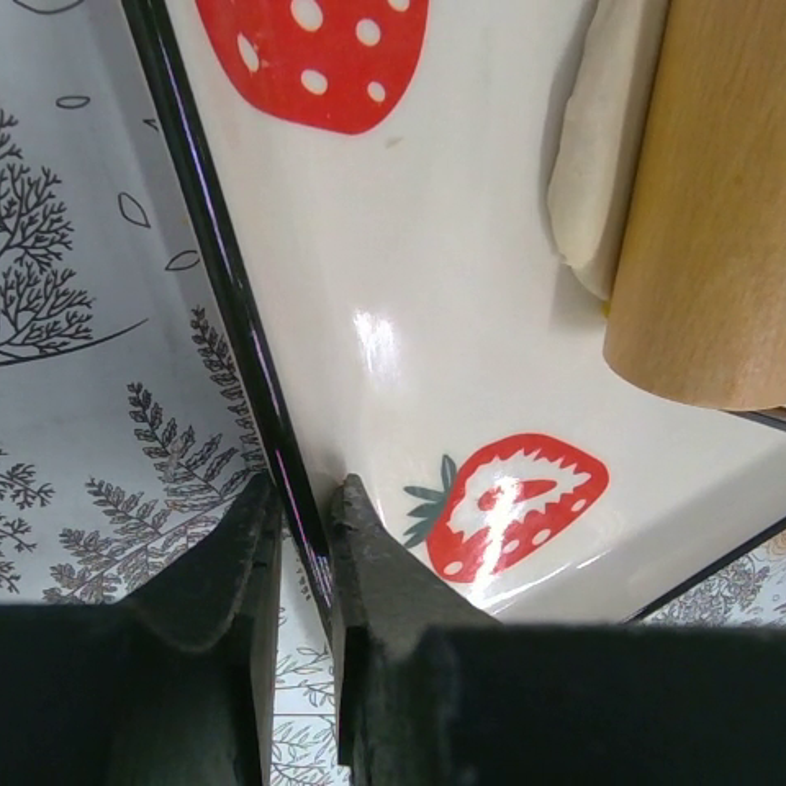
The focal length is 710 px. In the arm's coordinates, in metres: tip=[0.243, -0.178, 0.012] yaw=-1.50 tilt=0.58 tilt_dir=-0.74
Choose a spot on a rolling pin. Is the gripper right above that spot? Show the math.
Rolling pin: pixel (785, 72)
Spot straight below the gripper: (302, 488)
Offset right in the image: about 0.083 m
Offset up in the image: about 0.080 m
Image right, in the arm's axes = (cos(yaw), sin(yaw)) = (cos(-1.50), sin(-1.50)) = (0.071, -0.997)
Image up, in the arm's axes = (-sin(yaw), cos(yaw)) = (0.997, 0.071)
Move = offset right * image right + offset up * image up = 0.083 * (0.071, -0.997) + 0.080 * (0.997, 0.071) = (0.086, -0.077) m
Target = tip + move = (0.243, -0.178) + (0.086, -0.077) = (0.329, -0.255) m
Distance to move = sqrt(0.086^2 + (-0.077)^2) = 0.115 m
Lined up (within 0.02 m)? 0.115 >= 0.02, so no
